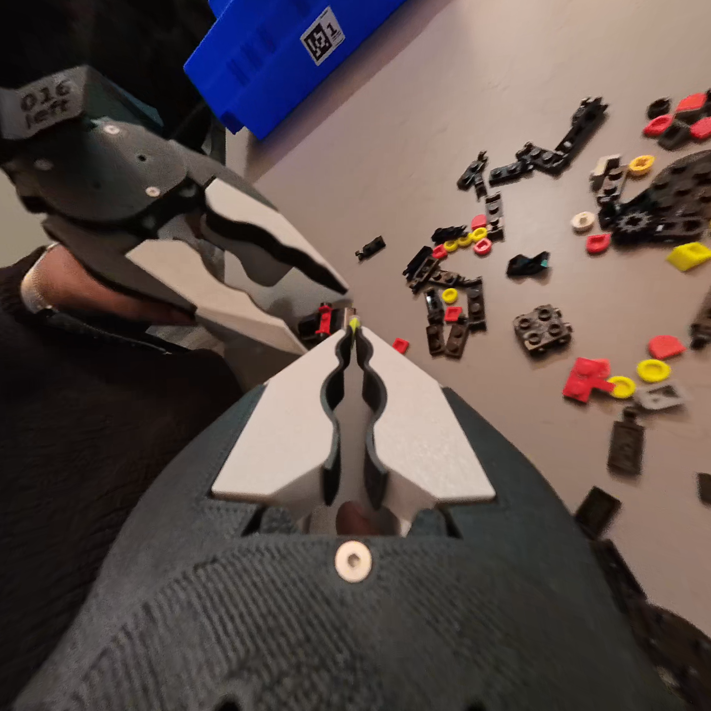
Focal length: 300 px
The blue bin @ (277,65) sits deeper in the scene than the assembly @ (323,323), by 135 millimeters.
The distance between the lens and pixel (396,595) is 46 millimeters.
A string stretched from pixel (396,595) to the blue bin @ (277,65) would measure 475 millimeters.
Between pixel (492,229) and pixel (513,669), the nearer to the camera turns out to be pixel (513,669).
